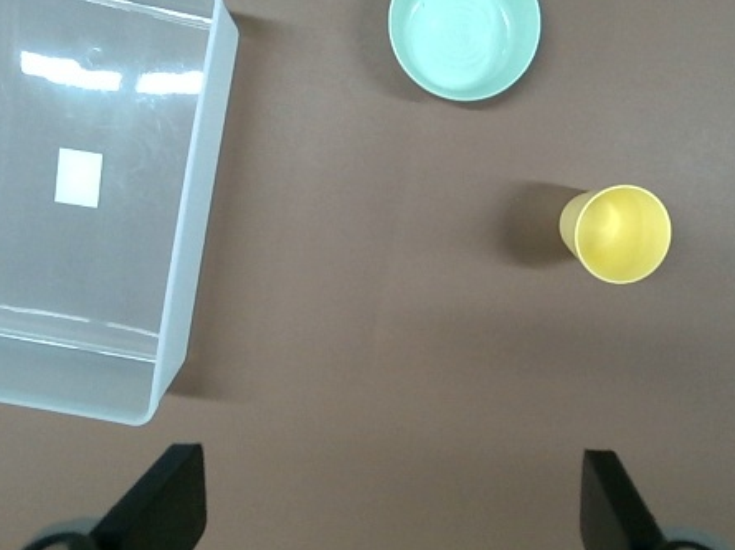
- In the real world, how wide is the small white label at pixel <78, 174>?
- 3.6 centimeters
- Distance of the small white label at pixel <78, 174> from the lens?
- 53.5 centimeters
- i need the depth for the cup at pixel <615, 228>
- 57.0 centimeters
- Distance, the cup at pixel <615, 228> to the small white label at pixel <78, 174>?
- 46.4 centimeters
